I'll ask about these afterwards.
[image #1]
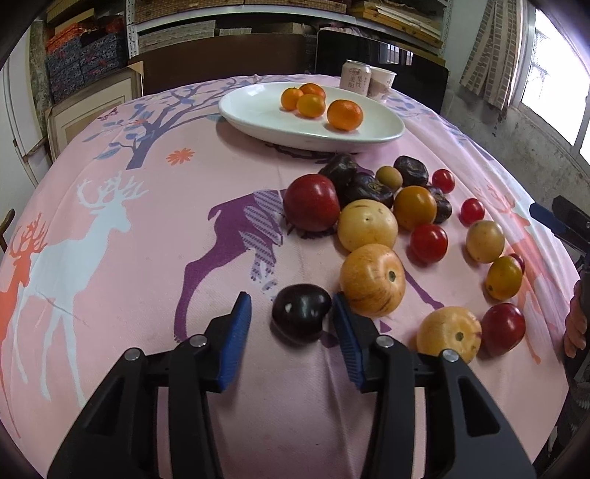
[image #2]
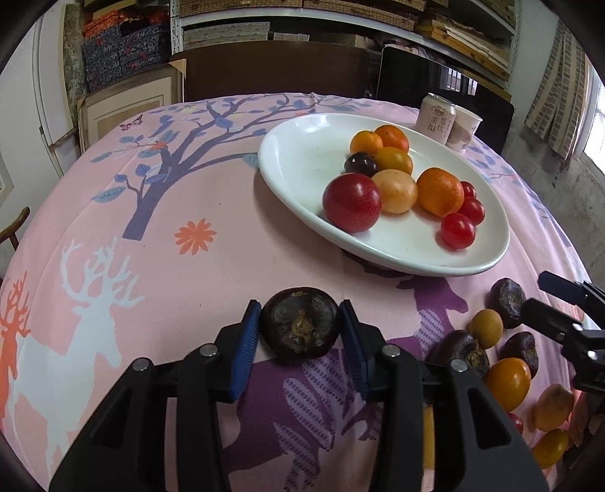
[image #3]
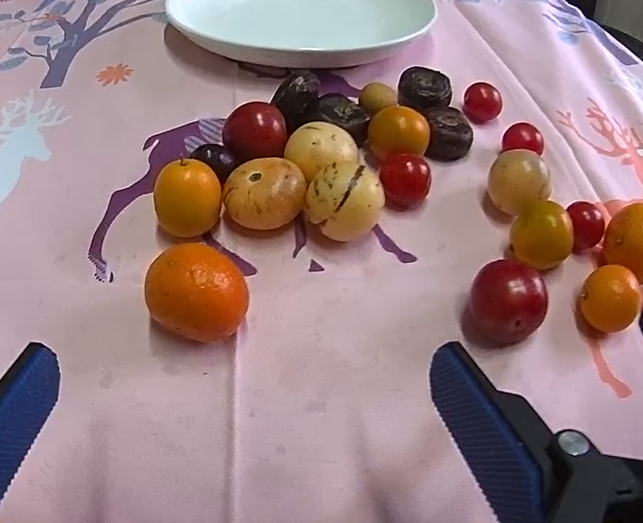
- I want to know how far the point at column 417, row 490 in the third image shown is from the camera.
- 6.6 in.
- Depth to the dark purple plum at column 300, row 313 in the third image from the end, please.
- 4.2 in.
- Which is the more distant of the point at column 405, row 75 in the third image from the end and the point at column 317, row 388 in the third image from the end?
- The point at column 405, row 75 in the third image from the end.
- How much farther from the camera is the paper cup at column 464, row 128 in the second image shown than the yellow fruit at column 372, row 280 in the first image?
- 7.5 in.
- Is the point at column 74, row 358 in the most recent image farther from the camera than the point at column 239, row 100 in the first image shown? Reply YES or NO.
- NO.
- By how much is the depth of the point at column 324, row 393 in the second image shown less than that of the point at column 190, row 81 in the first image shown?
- 27.8 in.
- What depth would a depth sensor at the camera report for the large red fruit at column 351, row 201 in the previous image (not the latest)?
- 5.5 in.
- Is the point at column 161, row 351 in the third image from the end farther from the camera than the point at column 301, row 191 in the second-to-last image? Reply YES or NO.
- NO.
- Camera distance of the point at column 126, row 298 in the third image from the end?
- 4.5 in.
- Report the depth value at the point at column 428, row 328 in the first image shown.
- 4.0 in.
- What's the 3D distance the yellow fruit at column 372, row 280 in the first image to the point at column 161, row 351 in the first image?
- 4.8 in.
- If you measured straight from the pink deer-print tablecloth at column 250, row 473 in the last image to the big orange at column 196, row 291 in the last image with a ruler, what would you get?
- 3.1 in.
